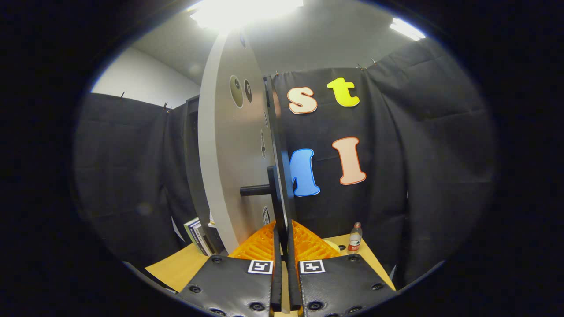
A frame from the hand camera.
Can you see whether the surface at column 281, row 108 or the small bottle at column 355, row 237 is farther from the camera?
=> surface at column 281, row 108
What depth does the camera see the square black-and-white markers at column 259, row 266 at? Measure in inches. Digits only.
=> 2.3
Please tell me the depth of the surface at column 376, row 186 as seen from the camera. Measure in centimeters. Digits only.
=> 70.2
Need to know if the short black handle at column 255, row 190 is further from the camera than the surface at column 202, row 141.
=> yes
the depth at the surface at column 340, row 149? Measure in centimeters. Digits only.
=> 78.4
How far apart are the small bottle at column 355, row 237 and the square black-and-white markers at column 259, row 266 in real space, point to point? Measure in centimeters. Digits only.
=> 62.2
